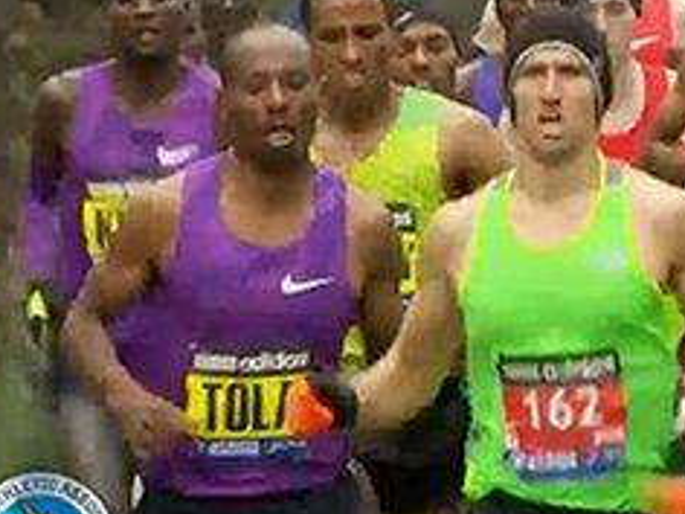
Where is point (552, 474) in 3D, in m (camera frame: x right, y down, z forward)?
(0.39, 0.40, 17.10)

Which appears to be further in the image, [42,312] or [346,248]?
[42,312]

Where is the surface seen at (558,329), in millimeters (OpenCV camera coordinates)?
(393, 132, 16949)

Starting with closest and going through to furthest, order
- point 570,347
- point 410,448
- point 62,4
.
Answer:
point 570,347 < point 410,448 < point 62,4

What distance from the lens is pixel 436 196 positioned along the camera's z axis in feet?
65.2

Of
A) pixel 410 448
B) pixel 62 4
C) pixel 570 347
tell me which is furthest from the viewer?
pixel 62 4

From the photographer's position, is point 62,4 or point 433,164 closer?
point 433,164

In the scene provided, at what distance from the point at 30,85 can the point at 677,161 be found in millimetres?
19210

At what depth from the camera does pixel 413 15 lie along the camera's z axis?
22.3 metres

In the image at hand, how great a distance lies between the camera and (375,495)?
2039 cm

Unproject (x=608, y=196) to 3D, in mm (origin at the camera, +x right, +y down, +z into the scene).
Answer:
(489, -112, 17151)

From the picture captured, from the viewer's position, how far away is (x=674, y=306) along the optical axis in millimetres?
17180

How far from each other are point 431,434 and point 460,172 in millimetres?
647

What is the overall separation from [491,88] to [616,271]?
5.71 meters

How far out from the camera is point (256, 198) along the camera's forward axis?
17583 mm

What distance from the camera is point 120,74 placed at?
21715 millimetres

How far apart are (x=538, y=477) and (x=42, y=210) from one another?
5082 mm

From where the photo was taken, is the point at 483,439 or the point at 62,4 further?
the point at 62,4

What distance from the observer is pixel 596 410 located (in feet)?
55.8

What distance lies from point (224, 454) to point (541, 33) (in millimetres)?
1016

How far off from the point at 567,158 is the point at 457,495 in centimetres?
345

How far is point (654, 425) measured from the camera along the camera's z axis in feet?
56.1

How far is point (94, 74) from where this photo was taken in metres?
21.9
